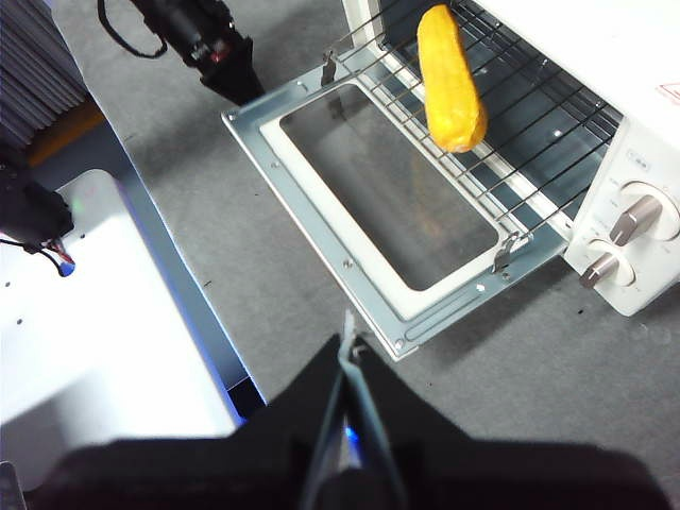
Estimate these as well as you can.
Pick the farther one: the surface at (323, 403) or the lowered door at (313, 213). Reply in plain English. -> Of the surface at (323, 403) and the lowered door at (313, 213), the one sitting further away is the lowered door at (313, 213).
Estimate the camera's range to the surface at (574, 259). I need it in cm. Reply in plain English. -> In camera coordinates, the surface at (574, 259) has a depth of 36.6 cm.
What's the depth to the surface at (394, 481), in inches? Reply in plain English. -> The distance from the camera to the surface at (394, 481) is 2.9 in.
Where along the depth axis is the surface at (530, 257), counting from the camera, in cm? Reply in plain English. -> The surface at (530, 257) appears at a camera distance of 37.9 cm.
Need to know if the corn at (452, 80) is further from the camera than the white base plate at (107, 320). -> No
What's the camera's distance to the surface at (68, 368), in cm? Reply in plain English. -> The camera sees the surface at (68, 368) at a depth of 45.8 cm.
